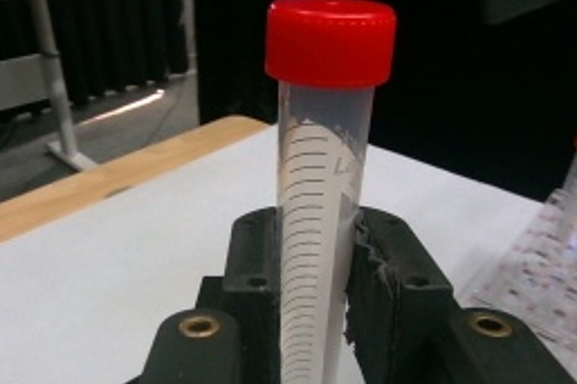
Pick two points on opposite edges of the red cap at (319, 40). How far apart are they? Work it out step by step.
Physical size ≈ 1.8 cm
Edges: (269, 38), (392, 45)
Size in the image = √((392 − 269)² + (45 − 38)²) = 123 px
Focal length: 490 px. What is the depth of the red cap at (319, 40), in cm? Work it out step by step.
Depth = focal length × physical size / size in the image = 490 × 1.8 / 123 = 7.2 cm
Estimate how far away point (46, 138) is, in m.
2.004
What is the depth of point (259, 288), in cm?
7.6
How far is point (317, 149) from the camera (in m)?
0.074
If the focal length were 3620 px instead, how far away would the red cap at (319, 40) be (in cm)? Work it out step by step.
Depth = focal length × physical size / size in the image = 3620 × 1.8 / 123 = 53.0 cm
